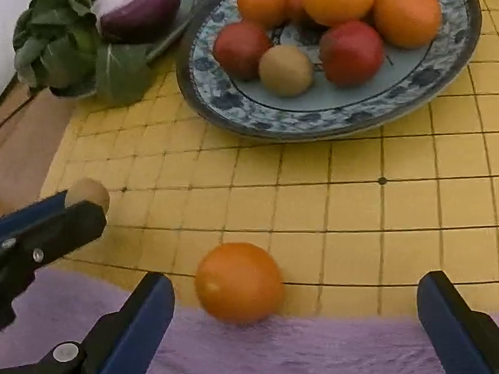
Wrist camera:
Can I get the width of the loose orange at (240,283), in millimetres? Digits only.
32
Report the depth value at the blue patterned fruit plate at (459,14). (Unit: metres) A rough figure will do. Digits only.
0.17
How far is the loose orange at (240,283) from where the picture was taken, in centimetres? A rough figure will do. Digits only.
12
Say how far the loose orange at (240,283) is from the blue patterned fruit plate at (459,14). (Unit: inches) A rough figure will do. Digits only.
7
